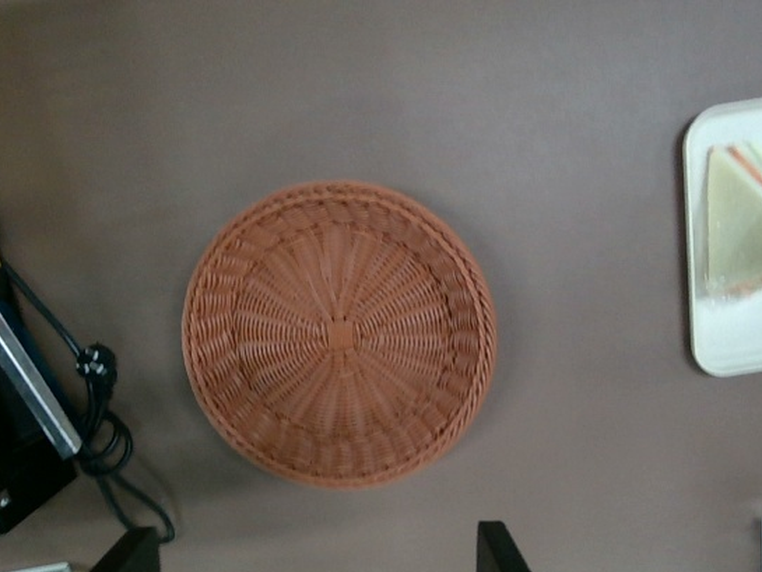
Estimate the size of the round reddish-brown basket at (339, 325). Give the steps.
Physical size ≈ 29.1 cm
Opposite edges: (183, 334), (495, 334)
Apparent size = 495 - 183 = 312 px
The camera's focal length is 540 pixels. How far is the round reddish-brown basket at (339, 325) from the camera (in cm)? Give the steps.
Distance from the camera = focal length * physical size / apparent size = 540 * 29.1 / 312 = 50.4 cm
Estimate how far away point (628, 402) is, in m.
0.582
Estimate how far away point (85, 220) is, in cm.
53.4
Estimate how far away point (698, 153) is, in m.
0.523
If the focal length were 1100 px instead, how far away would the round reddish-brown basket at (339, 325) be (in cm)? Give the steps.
Distance from the camera = focal length * physical size / apparent size = 1100 * 29.1 / 312 = 102.6 cm
